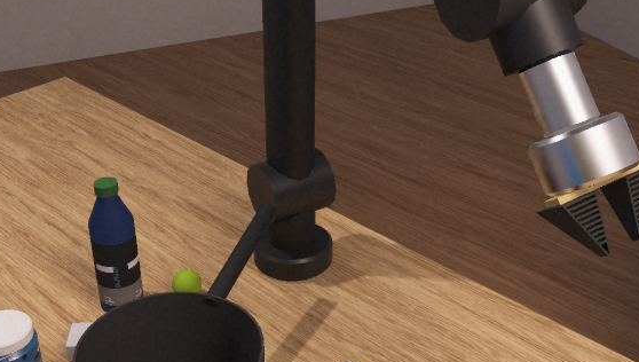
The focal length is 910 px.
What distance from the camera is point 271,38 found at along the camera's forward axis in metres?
1.100

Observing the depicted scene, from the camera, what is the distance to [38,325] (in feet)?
3.834

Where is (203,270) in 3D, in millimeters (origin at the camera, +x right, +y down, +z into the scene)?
(-163, 126, 1274)

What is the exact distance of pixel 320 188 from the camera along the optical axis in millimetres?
1212

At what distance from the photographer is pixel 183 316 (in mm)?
1050

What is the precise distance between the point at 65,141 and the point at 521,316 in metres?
0.884

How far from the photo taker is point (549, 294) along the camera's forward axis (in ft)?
8.975

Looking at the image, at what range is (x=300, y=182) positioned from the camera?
1.198 metres

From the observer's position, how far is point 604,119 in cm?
69.5

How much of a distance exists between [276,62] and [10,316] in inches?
16.89

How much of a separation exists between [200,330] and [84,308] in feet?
0.740

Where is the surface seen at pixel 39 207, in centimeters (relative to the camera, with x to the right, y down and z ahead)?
(-44.5, 4.3, 143.0)

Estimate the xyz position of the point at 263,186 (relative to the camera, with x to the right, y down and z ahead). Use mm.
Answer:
(-73, 7, 1200)

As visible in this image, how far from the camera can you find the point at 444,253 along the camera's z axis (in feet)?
9.613

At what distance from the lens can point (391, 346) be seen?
1.130m
